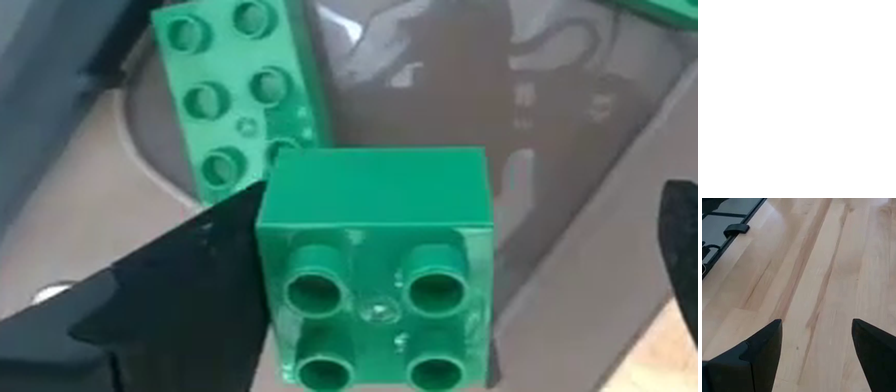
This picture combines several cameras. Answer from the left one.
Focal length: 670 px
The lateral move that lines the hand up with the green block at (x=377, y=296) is 0.6 in to the left.
